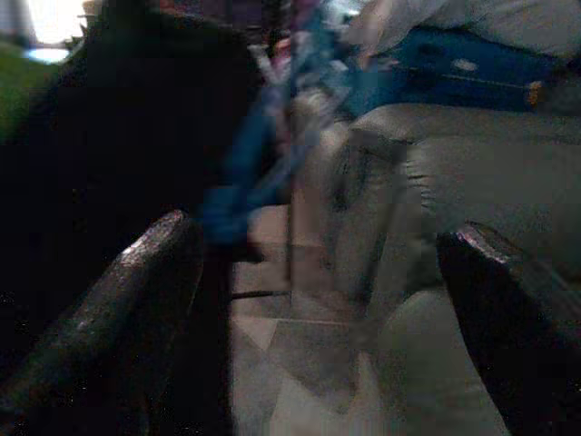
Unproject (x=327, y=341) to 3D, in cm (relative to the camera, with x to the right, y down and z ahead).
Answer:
(8.9, 32.6, 93.7)

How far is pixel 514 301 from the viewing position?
6.8 cm

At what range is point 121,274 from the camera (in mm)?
66

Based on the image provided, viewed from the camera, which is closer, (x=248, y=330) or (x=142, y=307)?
(x=142, y=307)

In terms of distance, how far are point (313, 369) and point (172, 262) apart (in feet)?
2.897

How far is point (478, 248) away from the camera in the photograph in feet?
0.264

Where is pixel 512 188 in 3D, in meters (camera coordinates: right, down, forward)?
(0.318, -0.037, 0.530)

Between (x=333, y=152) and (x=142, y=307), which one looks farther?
(x=333, y=152)

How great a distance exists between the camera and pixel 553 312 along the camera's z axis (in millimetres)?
61

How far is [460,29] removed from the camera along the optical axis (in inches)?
30.89

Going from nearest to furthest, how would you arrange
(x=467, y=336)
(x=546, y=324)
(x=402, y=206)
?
1. (x=546, y=324)
2. (x=467, y=336)
3. (x=402, y=206)

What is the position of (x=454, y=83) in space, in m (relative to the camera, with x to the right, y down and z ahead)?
(0.360, -0.291, 0.815)

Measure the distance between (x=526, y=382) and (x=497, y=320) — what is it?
12mm

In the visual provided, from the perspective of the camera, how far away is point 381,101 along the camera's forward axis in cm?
81.1

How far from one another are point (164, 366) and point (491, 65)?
951 millimetres

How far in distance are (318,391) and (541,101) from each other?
869 millimetres

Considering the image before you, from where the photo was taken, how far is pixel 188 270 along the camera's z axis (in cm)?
8.7

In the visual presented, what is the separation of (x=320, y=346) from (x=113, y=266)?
920mm

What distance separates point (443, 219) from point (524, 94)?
569 millimetres

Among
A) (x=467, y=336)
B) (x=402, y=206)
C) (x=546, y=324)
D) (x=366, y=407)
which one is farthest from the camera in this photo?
(x=366, y=407)

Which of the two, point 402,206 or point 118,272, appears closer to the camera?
point 118,272

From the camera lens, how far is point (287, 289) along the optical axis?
1.050 m

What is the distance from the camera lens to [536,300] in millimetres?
63
